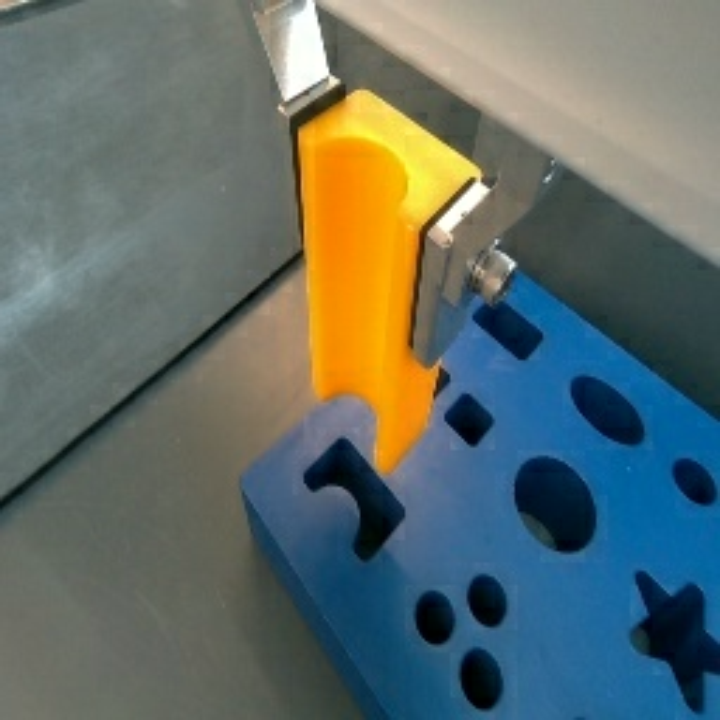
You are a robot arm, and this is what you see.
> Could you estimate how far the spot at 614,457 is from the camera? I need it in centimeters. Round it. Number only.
25
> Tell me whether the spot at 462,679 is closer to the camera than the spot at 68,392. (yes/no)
yes
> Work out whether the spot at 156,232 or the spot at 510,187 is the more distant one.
spot at 156,232
